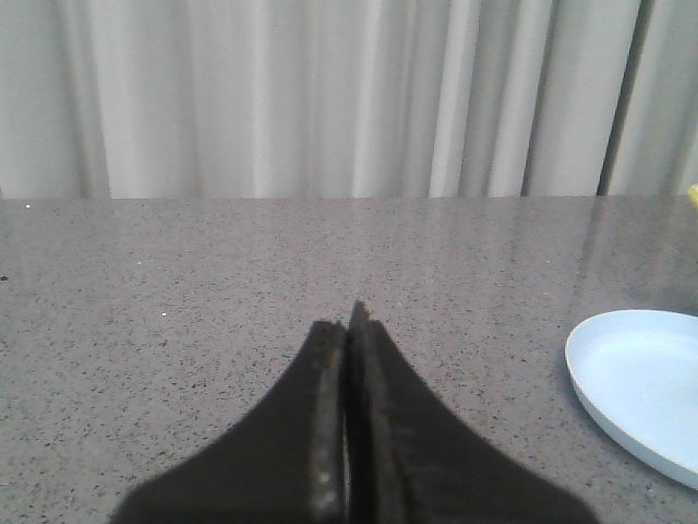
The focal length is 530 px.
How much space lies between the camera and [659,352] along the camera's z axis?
0.411 m

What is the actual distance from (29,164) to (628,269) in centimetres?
69.3

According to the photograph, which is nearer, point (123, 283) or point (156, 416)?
point (156, 416)

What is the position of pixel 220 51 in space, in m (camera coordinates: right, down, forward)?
(-0.154, -0.221, 0.640)

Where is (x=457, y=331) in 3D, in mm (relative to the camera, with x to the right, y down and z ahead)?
(87, 75, 432)

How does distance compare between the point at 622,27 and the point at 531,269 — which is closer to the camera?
the point at 531,269

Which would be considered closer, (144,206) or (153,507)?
(153,507)

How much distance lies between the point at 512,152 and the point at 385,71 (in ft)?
0.676

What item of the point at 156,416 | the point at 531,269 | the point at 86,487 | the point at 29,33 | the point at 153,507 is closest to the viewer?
the point at 153,507

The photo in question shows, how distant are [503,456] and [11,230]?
644mm

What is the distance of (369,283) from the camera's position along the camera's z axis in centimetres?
50.2

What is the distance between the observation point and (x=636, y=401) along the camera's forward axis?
0.360 m

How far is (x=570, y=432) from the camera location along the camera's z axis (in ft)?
1.096

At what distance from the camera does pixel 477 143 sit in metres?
0.723

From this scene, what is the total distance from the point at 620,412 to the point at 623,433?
0.040m

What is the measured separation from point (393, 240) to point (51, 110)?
0.436m

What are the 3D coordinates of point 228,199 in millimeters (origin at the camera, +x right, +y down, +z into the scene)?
(-159, -50, 699)

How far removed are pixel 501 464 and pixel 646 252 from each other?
0.604 metres

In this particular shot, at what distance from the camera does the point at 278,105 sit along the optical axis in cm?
66.4

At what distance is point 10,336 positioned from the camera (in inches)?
16.00

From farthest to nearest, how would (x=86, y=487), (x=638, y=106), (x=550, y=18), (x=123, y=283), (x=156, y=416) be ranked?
(x=638, y=106)
(x=550, y=18)
(x=123, y=283)
(x=156, y=416)
(x=86, y=487)

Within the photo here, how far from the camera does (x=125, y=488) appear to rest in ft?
0.940

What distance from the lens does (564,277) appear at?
20.64 inches
